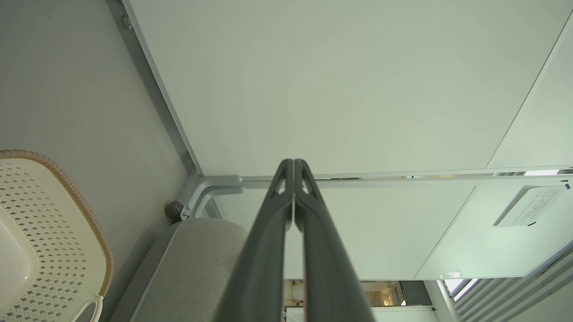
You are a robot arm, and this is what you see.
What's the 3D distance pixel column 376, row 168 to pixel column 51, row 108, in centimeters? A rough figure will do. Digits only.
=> 93
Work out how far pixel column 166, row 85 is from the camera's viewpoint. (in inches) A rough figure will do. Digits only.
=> 27
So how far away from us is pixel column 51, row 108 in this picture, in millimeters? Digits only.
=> 419
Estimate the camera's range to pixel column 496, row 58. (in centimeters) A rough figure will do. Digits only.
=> 57
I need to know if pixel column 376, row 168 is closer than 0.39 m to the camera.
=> no
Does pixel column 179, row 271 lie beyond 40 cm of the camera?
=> yes
